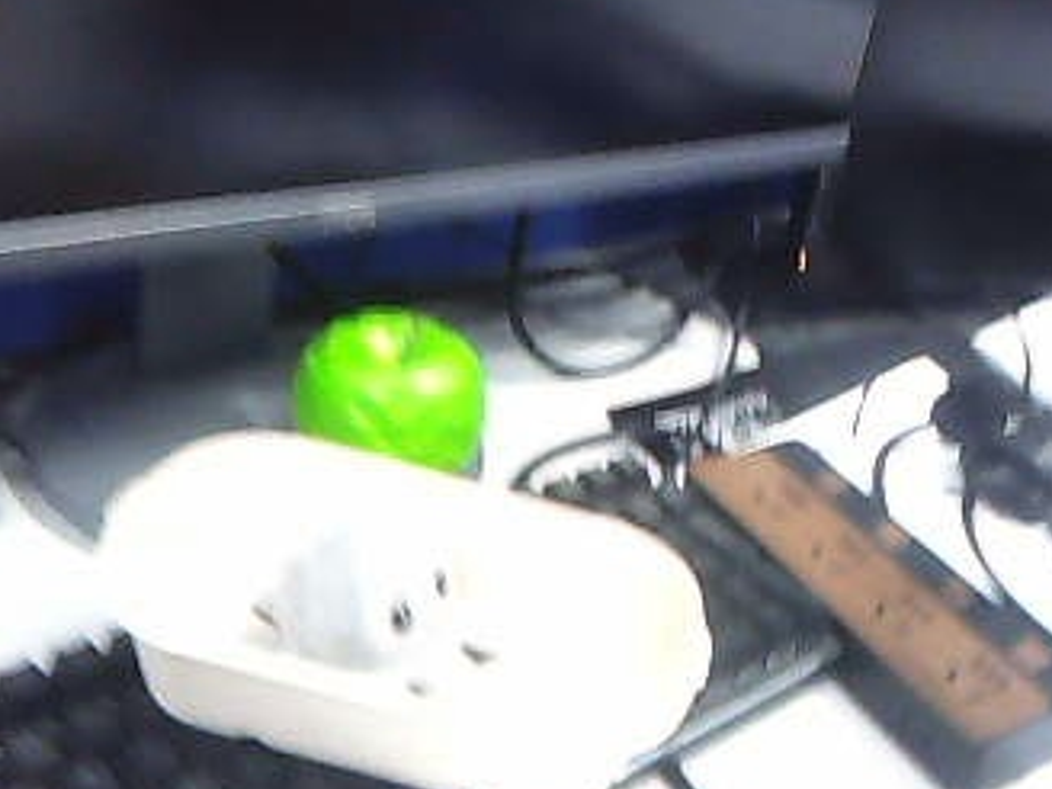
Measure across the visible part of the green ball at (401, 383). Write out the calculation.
Real size ≈ 7.6 cm
Endpoints: (304, 357), (483, 405)
Apparent size = √((483 - 304)² + (405 - 357)²) = 185 px
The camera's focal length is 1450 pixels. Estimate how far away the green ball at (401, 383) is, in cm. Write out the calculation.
Distance = focal length × real size / apparent size = 1450 × 7.6 / 185 = 59.6 cm
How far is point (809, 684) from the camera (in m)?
0.592
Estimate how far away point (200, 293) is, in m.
0.668
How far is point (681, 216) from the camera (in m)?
0.979
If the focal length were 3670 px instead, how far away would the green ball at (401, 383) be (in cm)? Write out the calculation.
Distance = focal length × real size / apparent size = 3670 × 7.6 / 185 = 150.8 cm
